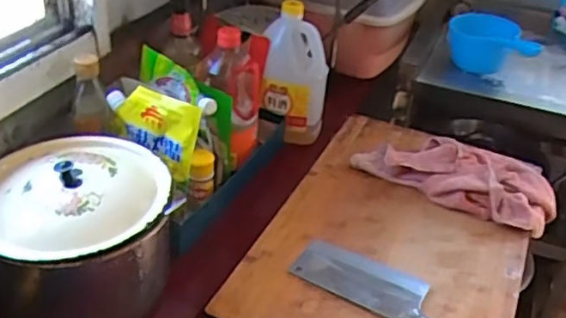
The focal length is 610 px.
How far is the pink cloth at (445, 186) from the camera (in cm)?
102.3
